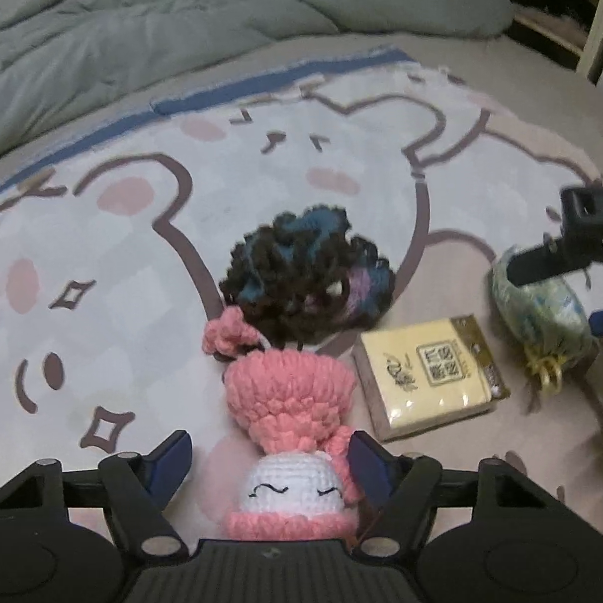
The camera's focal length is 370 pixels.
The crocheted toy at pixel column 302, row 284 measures 74mm across.
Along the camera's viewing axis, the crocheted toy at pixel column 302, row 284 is 182mm out.
